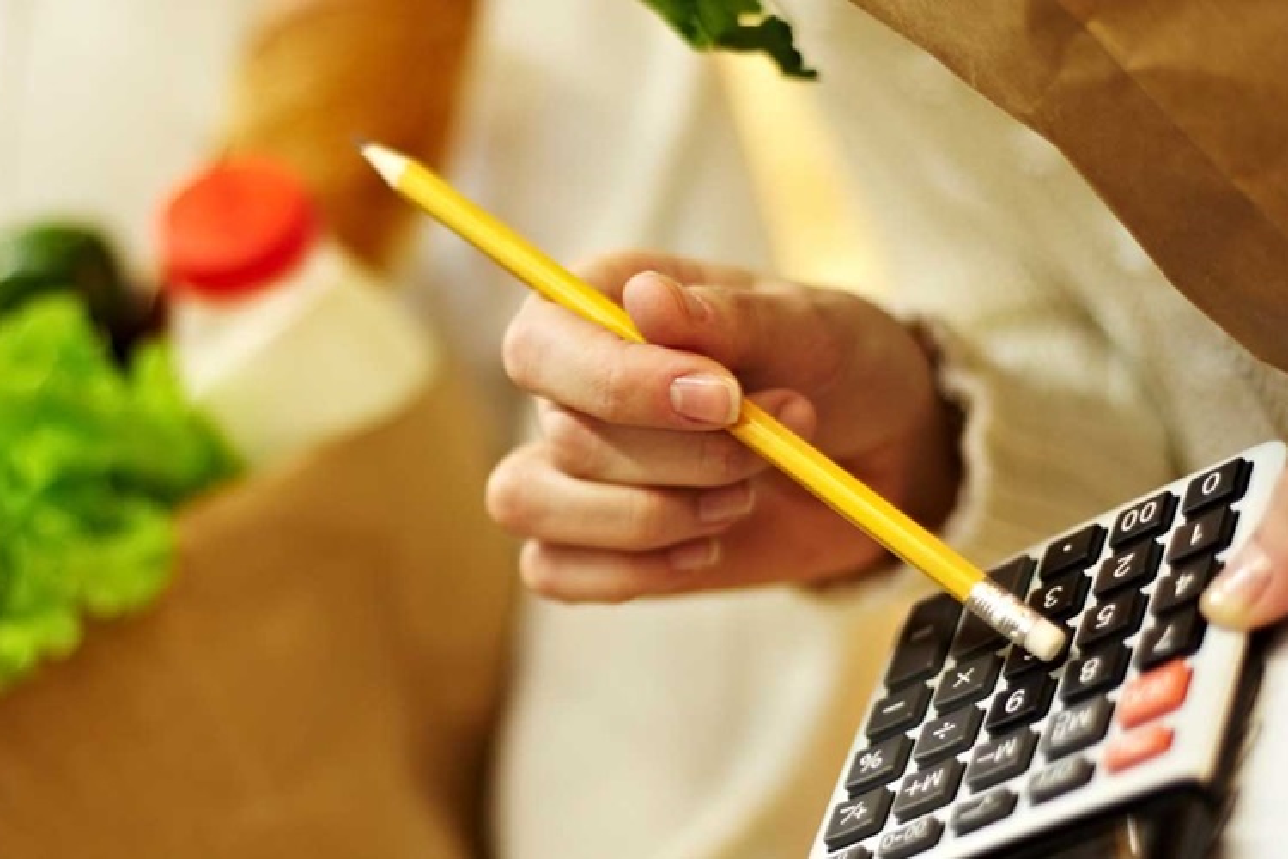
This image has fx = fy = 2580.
Guess how far the yellow pencil at pixel 749,416 is from the lens. Answer in m. 0.484 metres
Taking 2 metres as the threshold, is the bottle with red cap at pixel 282,316 beyond it from the camera? (Y/N) N
Under 0.9 metres from the camera, the surface at 1204,239? (Y/N) Y
Where along the depth axis is the surface at 1113,78, counting from the camera? Answer in m. 0.442 metres
